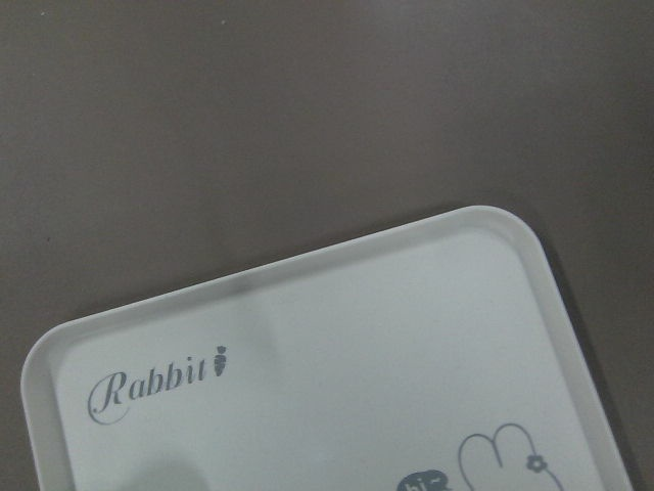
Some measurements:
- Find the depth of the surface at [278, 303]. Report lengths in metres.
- Approximately 0.279 metres.
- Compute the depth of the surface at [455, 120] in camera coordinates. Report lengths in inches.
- 11.5 inches.
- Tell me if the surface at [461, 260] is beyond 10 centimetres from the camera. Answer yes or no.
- Yes
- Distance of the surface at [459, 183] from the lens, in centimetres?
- About 28.5 centimetres from the camera.
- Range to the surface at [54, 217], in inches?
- Approximately 11.6 inches.
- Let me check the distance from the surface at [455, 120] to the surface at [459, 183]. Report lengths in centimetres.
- About 4.0 centimetres, straight-line.
